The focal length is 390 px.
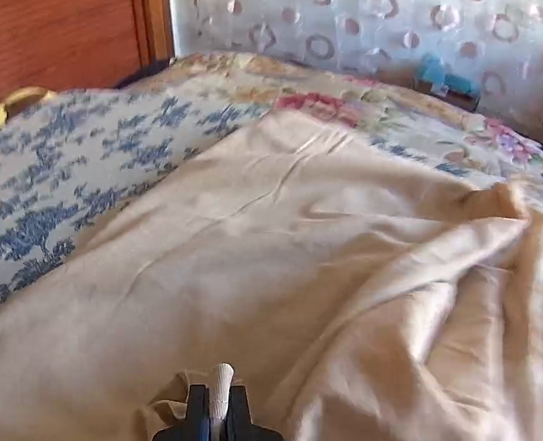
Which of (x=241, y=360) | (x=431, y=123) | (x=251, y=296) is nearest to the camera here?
(x=241, y=360)

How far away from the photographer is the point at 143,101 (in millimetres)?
411

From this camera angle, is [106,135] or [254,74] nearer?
[106,135]

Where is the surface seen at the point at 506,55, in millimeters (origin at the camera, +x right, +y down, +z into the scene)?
(1132, -843, 1540)

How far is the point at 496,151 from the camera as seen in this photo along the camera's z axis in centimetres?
105.7

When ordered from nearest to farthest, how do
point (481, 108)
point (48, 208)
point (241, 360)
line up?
point (241, 360), point (48, 208), point (481, 108)

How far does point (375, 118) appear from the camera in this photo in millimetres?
1107

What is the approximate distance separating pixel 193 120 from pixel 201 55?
117.8 centimetres

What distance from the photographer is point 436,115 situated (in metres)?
1.176

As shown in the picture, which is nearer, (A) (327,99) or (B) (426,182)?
(B) (426,182)

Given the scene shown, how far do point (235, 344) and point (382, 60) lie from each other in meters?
1.968

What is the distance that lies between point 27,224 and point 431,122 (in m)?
1.150

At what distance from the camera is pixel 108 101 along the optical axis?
418 millimetres

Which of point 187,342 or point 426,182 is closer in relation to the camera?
point 187,342

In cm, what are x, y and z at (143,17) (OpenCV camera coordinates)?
(-40.2, -72.3, 119.7)

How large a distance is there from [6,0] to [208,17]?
1.460 m

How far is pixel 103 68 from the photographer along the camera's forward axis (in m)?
1.110

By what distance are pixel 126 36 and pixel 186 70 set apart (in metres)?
0.238

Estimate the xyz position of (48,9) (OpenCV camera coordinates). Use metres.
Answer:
(-0.551, -0.606, 0.837)

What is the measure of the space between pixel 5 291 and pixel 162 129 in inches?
8.28

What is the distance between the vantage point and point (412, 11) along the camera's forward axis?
1635mm

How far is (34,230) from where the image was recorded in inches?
9.89

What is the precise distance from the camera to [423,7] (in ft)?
5.265
